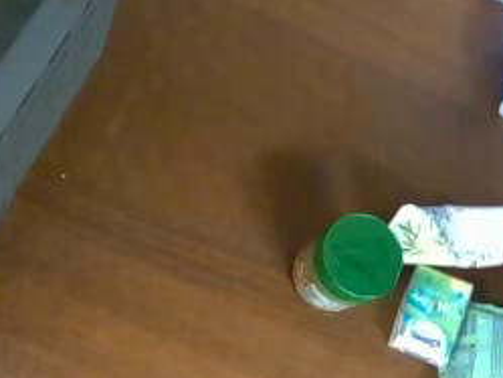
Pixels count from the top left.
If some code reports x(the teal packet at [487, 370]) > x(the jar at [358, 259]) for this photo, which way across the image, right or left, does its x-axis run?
right
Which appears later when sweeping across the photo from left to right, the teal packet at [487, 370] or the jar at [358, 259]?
the teal packet
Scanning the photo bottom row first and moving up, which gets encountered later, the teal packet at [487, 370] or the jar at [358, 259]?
the jar
